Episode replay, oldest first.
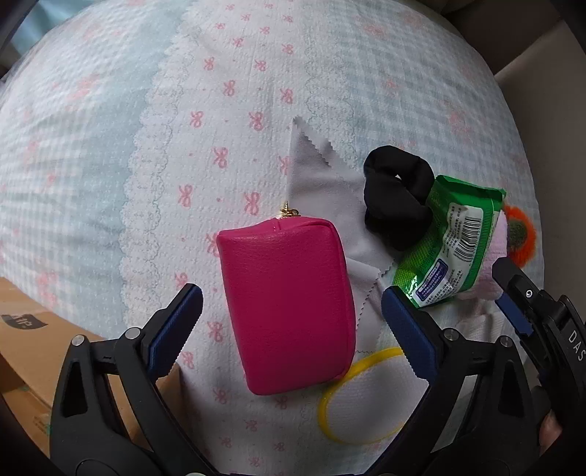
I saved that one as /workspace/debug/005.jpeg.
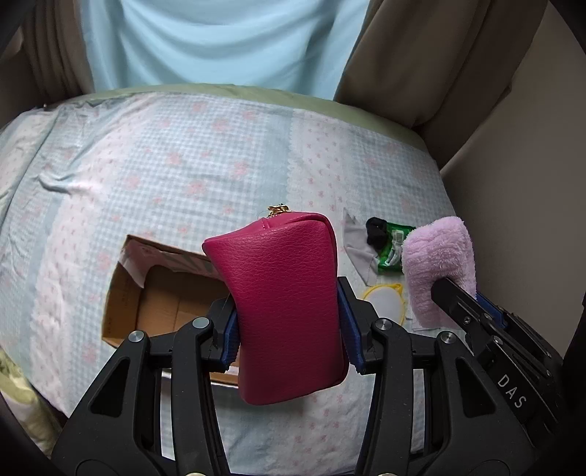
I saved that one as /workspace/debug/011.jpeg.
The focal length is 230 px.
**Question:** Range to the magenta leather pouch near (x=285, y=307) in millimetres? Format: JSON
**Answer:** {"result_mm": 90}

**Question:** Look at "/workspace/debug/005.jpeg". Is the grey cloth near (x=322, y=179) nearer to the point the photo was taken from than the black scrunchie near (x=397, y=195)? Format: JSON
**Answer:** {"result": false}

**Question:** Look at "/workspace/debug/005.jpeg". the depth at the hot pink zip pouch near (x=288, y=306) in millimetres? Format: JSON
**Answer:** {"result_mm": 106}

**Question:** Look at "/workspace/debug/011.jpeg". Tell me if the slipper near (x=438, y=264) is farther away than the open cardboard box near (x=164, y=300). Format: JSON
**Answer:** {"result": false}

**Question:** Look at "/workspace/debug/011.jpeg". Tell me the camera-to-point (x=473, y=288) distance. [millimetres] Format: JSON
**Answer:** {"result_mm": 118}

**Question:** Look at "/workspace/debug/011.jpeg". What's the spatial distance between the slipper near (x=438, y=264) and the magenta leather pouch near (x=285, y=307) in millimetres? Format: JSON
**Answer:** {"result_mm": 106}

